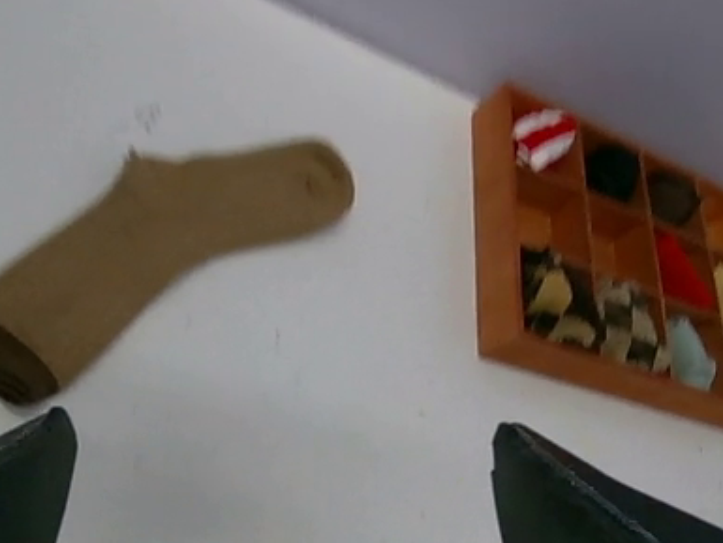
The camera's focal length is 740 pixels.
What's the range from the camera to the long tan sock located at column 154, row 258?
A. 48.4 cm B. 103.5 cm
A
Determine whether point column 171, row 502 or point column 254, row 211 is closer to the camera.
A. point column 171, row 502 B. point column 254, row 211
A
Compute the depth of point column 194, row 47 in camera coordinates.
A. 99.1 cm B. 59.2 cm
B
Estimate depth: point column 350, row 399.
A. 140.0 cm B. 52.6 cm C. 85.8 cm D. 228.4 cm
B
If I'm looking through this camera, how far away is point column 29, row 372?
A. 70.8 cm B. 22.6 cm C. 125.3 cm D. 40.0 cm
D
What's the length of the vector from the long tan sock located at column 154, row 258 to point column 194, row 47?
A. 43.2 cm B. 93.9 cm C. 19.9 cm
C
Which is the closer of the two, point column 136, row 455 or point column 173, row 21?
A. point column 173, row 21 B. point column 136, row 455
B
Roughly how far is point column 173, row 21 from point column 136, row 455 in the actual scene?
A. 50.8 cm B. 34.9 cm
B
